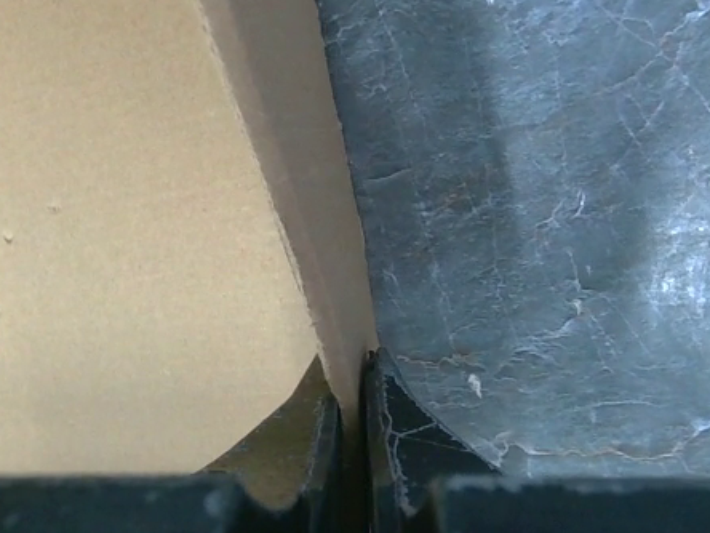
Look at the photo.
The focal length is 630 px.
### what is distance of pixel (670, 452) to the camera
14.6 centimeters

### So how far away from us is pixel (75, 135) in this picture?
17.8 centimeters

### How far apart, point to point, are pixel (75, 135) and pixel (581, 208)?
13.7 centimeters

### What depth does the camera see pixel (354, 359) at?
12.8 centimeters

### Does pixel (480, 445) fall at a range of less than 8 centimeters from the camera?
no

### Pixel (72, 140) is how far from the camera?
17.9 centimeters

